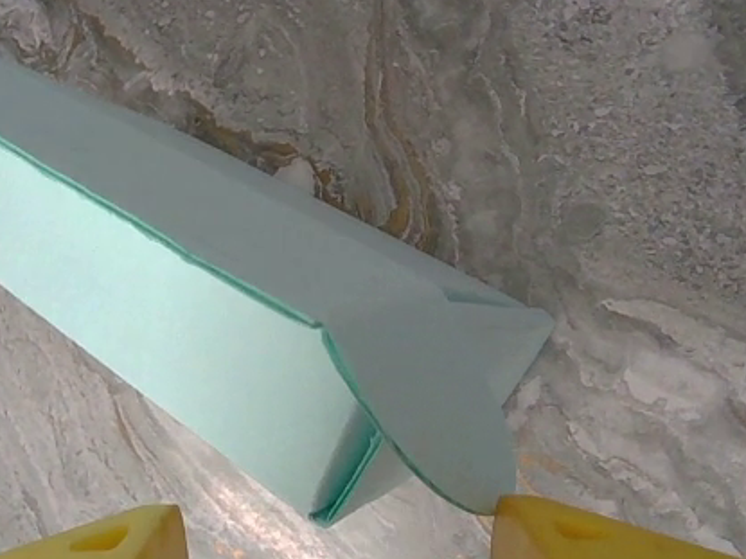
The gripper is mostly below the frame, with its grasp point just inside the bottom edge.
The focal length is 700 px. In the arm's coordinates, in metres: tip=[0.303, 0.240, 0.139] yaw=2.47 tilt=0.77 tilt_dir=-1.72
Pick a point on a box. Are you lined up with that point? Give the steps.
Box: pixel (169, 288)
Going straight down, the gripper lands at: (524, 467)
Offset right in the picture: about -0.038 m
Offset up in the picture: about 0.039 m
Picture right, in the arm's axes = (cos(yaw), sin(yaw)) = (cos(2.47), sin(2.47)) = (-0.783, 0.622)
Picture up, in the arm's axes = (-sin(yaw), cos(yaw)) = (-0.622, -0.783)
Move = offset right * picture right + offset up * picture up = -0.038 * (-0.783, 0.622) + 0.039 * (-0.622, -0.783) = (0.005, -0.054) m
Goal = tip + move = (0.303, 0.240) + (0.005, -0.054) = (0.308, 0.186) m
Distance to move = sqrt(0.005^2 + (-0.054)^2) = 0.054 m
Lined up (within 0.02 m)? 0.054 >= 0.02, so no
